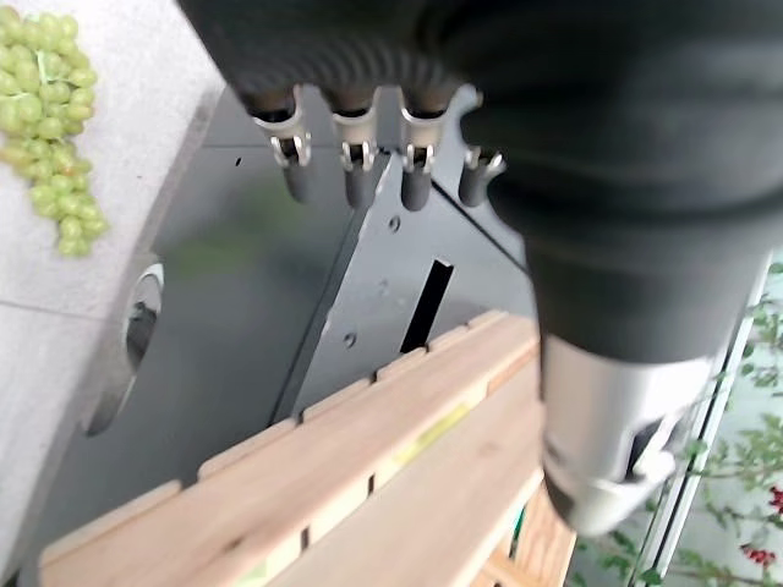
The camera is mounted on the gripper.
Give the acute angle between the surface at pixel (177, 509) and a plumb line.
0°
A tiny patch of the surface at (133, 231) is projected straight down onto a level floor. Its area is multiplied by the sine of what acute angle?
90°
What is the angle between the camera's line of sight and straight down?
51°
